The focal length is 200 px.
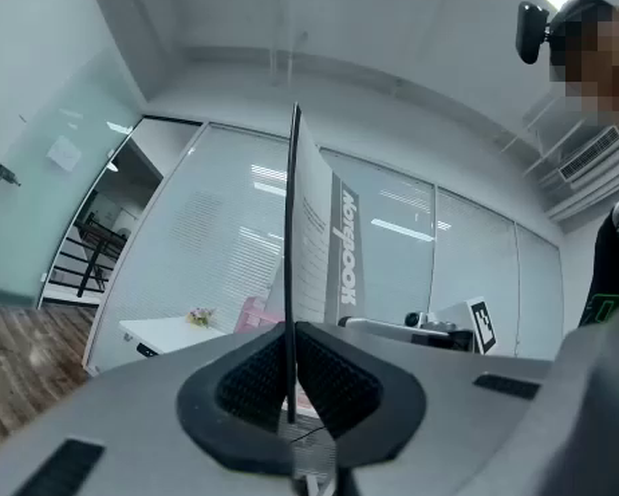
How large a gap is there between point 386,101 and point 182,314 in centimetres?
265.1

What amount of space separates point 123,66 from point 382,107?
8.628ft

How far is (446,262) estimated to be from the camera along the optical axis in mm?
1375

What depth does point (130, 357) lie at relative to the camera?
963mm

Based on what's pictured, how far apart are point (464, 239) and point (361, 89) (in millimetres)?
1825

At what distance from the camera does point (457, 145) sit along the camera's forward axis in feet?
5.651

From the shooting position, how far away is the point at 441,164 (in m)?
1.616

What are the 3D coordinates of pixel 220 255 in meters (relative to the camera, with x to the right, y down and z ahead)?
(-0.574, 0.058, 1.242)

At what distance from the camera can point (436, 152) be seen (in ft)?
5.415

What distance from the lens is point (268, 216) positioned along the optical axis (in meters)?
1.352

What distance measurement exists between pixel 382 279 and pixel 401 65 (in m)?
1.929

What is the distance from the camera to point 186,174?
1.354 meters

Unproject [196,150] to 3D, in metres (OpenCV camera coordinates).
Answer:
(-0.956, -0.807, 1.425)

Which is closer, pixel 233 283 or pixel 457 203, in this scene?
pixel 233 283

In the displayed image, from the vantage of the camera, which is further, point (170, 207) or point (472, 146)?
point (472, 146)

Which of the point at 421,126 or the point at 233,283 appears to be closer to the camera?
the point at 233,283

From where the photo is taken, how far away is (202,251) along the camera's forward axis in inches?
48.44
